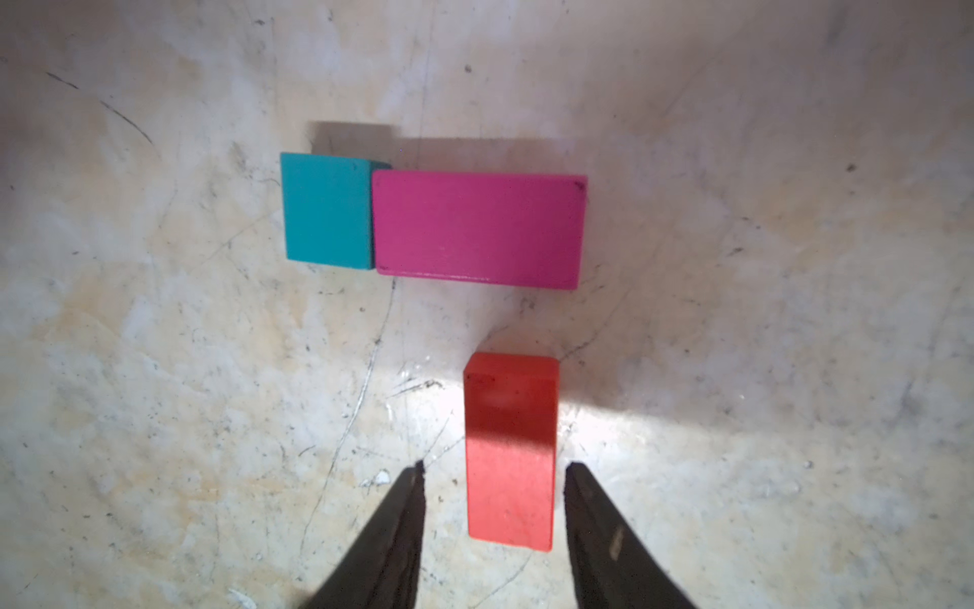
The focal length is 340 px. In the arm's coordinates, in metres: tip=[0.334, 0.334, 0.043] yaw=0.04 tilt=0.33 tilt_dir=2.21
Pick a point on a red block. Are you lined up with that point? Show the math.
Red block: at (509, 383)
Going straight down, the gripper lands at: (500, 456)
Gap right in the image ≈ 0.002 m
Gap up in the image ≈ 0.025 m
Image right, in the arm's axes = (cos(yaw), sin(yaw)) = (cos(0.04), sin(0.04)) = (0.999, 0.040)
Image up, in the arm's axes = (-sin(yaw), cos(yaw)) = (-0.040, 0.999)
Move = gap right × image right + gap up × image up = 0.002 × (0.999, 0.040) + 0.025 × (-0.040, 0.999) = (0.001, 0.025) m
New position = tip + move = (0.334, 0.334) + (0.001, 0.025) = (0.335, 0.359) m
Length of the move = √(0.001² + 0.025²) = 0.025 m
Lined up (within 0.02 m)? 0.025 ≥ 0.02, so no
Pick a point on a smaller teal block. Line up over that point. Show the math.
Smaller teal block: at (326, 184)
Going straight down, the gripper lands at: (500, 456)
Gap right in the image ≈ -0.054 m
Gap up in the image ≈ 0.080 m
Image right, in the arm's axes = (cos(yaw), sin(yaw)) = (cos(0.04), sin(0.04)) = (0.999, 0.040)
Image up, in the arm's axes = (-sin(yaw), cos(yaw)) = (-0.040, 0.999)
Move = gap right × image right + gap up × image up = -0.054 × (0.999, 0.040) + 0.080 × (-0.040, 0.999) = (-0.057, 0.078) m
New position = tip + move = (0.334, 0.334) + (-0.057, 0.078) = (0.277, 0.412) m
Length of the move = √((-0.057)² + 0.078²) = 0.097 m
Lined up before the move (within 0.02 m)? 0.097 ≥ 0.02, so no
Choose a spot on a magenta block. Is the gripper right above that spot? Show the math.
Magenta block: at (464, 227)
Going straight down, the gripper lands at: (500, 456)
Gap right in the image ≈ -0.010 m
Gap up in the image ≈ 0.068 m
Image right, in the arm's axes = (cos(yaw), sin(yaw)) = (cos(0.04), sin(0.04)) = (0.999, 0.040)
Image up, in the arm's axes = (-sin(yaw), cos(yaw)) = (-0.040, 0.999)
Move = gap right × image right + gap up × image up = -0.010 × (0.999, 0.040) + 0.068 × (-0.040, 0.999) = (-0.013, 0.068) m
New position = tip + move = (0.334, 0.334) + (-0.013, 0.068) = (0.321, 0.402) m
Length of the move = √((-0.013)² + 0.068²) = 0.069 m
Lined up (within 0.02 m)? 0.069 ≥ 0.02, so no
